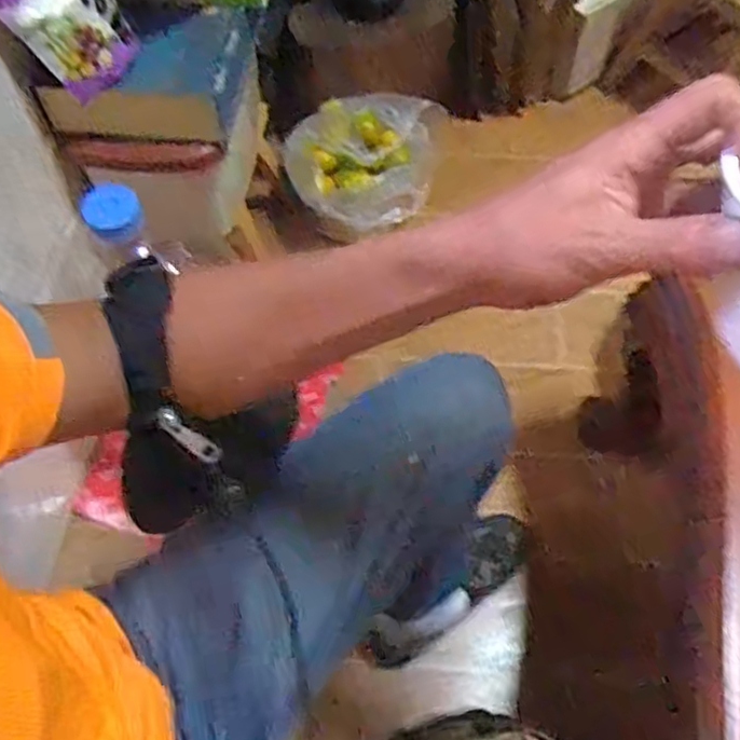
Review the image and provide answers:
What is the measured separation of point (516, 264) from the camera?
335 millimetres

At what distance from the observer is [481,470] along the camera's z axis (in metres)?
0.67

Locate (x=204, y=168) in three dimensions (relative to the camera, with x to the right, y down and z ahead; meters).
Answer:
(-0.208, -0.254, 0.958)

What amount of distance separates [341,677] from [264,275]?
2.339 feet

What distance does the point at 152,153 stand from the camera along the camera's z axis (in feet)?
3.11

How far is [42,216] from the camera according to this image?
3.132ft

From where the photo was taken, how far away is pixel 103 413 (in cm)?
44.9

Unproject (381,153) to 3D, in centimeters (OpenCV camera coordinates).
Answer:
(1.9, -36.4, 127.8)

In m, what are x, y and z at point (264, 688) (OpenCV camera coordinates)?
(-0.086, 0.259, 0.636)

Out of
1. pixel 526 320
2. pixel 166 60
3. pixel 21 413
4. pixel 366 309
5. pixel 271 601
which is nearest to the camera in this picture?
pixel 21 413

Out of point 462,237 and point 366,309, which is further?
point 366,309

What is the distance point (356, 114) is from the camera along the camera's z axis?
4.306 ft

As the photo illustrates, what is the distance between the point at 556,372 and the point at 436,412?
0.60 meters

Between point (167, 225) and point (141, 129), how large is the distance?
0.15m

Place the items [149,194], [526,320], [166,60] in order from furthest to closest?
[526,320], [149,194], [166,60]

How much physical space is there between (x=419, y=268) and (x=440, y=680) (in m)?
0.77

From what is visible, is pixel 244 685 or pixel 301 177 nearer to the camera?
pixel 244 685

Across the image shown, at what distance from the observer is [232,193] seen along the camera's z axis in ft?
4.60

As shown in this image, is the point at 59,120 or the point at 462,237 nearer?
the point at 462,237

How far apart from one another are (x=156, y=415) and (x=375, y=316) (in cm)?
15.3

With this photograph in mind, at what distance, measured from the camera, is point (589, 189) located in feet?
1.05

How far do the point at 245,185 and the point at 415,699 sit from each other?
0.90 m

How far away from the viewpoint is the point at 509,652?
1007mm
